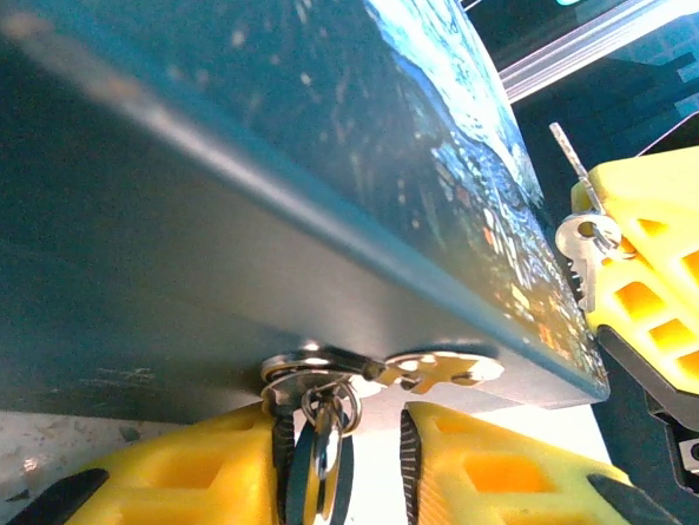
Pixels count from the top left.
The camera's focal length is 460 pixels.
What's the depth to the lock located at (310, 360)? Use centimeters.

About 6.4 centimeters from the camera.

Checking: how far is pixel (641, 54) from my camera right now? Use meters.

About 0.624 meters.

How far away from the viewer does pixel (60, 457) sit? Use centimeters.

Looks like 7.6 centimeters.

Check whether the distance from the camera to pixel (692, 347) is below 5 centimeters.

no

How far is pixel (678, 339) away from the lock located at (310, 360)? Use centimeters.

It's about 10.5 centimeters.

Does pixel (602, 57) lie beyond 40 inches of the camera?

no

